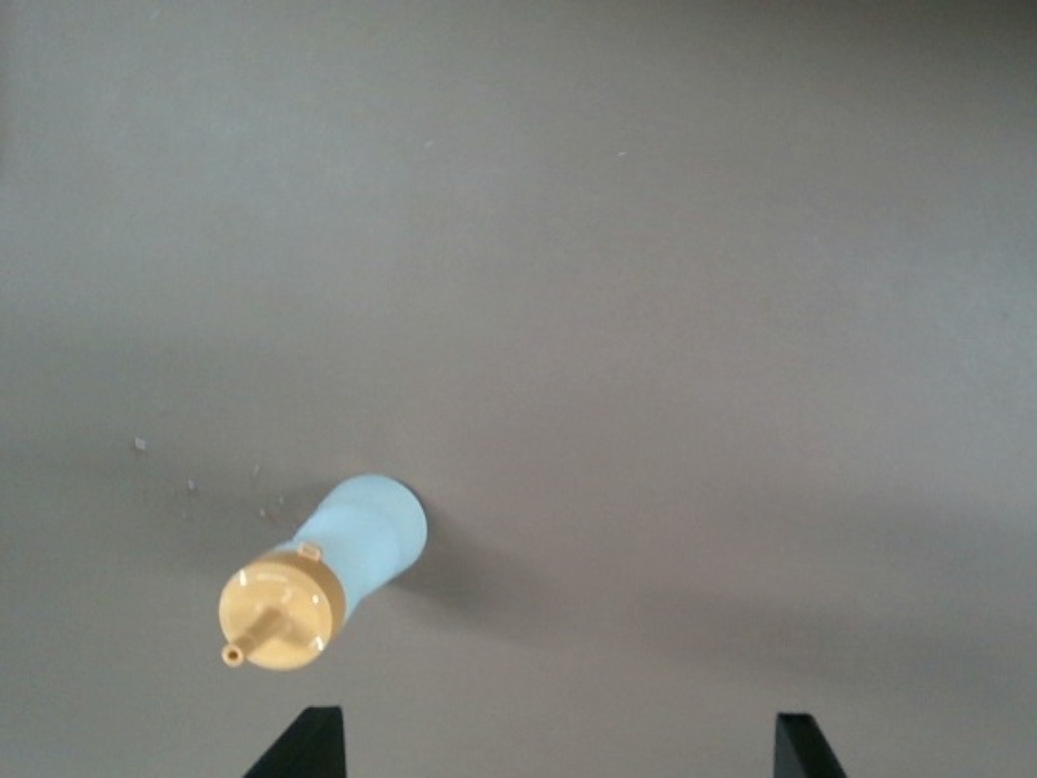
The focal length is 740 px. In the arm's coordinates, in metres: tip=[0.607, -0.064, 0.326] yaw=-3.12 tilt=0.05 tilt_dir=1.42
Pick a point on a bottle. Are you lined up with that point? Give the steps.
Bottle: pixel (290, 599)
Spot straight below the gripper: (597, 468)
Error right in the picture ≈ -0.137 m
Error up in the picture ≈ -0.030 m
Picture right, in the arm's axes = (cos(yaw), sin(yaw)) = (cos(-3.12), sin(-3.12)) = (-1.000, -0.022)
Picture up, in the arm's axes = (-sin(yaw), cos(yaw)) = (0.022, -1.000)
Move = error right * picture right + error up * picture up = -0.137 * (-1.000, -0.022) + (-0.030) * (0.022, -1.000) = (0.136, 0.033) m
Goal = tip + move = (0.607, -0.064) + (0.136, 0.033) = (0.743, -0.031) m
Length of the move = sqrt(0.136^2 + 0.033^2) = 0.140 m
Lined up (within 0.02 m)? 0.140 >= 0.02, so no
